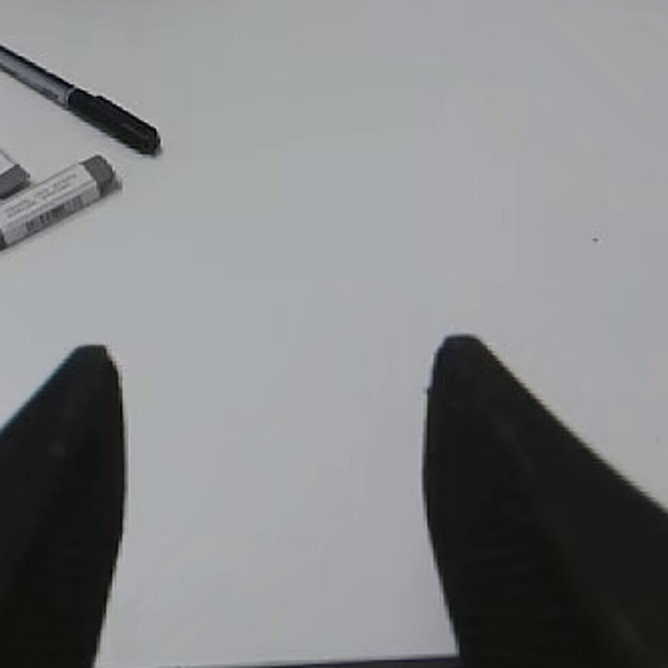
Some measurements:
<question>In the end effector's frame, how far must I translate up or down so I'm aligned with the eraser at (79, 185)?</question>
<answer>0.091 m down.</answer>
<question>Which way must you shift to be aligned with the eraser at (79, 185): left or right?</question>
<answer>Left.</answer>
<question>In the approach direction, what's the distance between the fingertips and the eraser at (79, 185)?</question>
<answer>0.287 m.</answer>
